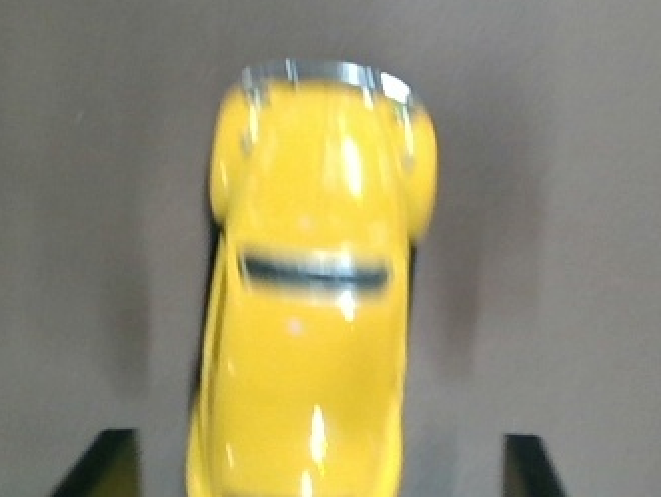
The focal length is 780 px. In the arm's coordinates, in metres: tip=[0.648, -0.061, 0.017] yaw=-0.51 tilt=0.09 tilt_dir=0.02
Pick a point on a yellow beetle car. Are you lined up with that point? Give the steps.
Yellow beetle car: pixel (321, 179)
Where the gripper would land: (326, 463)
Offset right in the picture ≈ -0.001 m
Offset up in the picture ≈ 0.061 m
Picture right, in the arm's axes = (cos(yaw), sin(yaw)) = (cos(-0.51), sin(-0.51)) = (0.873, -0.488)
Picture up, in the arm's axes = (-sin(yaw), cos(yaw)) = (0.488, 0.873)
Move = offset right * picture right + offset up * picture up = -0.001 * (0.873, -0.488) + 0.061 * (0.488, 0.873) = (0.029, 0.054) m
New position = tip + move = (0.648, -0.061) + (0.029, 0.054) = (0.677, -0.007) m
Length of the move = sqrt(0.029^2 + 0.054^2) = 0.061 m
Lined up (within 0.02 m)? 0.061 >= 0.02, so no
